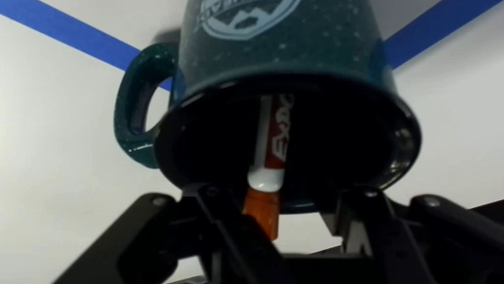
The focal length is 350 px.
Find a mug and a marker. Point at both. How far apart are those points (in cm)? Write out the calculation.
Mug: at (279, 33), depth: about 11.5 cm
Marker: at (266, 171), depth: about 16.0 cm
Offset across the image: about 5.0 cm
Depth offset = 16.0 - 11.5 = 4.5 cm
Distance = sqrt(offset across the image^2 + depth offset^2) = sqrt(5.0^2 + 4.5^2) = 6.7 cm
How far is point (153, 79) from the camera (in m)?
0.205
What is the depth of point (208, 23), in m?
0.137
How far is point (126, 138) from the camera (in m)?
0.169
